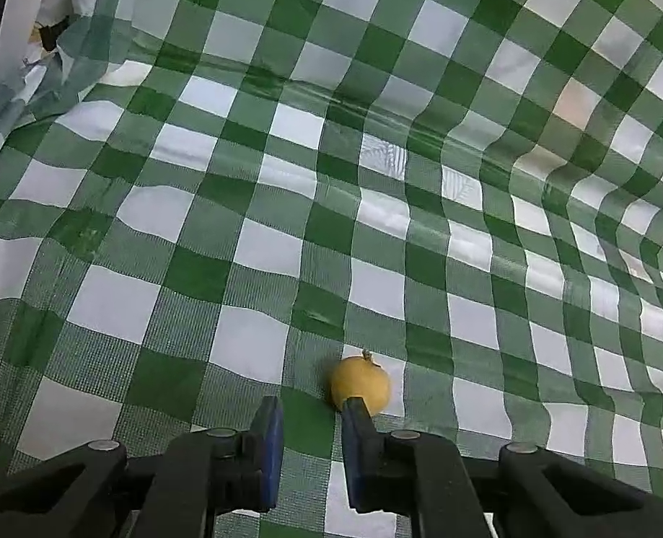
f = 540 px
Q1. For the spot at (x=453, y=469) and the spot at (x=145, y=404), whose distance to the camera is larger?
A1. spot at (x=145, y=404)

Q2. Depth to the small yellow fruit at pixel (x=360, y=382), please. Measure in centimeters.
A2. 22.1

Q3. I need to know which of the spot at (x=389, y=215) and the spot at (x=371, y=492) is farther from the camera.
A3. spot at (x=389, y=215)

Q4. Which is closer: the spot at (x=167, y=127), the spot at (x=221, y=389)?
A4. spot at (x=221, y=389)

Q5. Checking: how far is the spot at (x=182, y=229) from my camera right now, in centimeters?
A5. 25.3

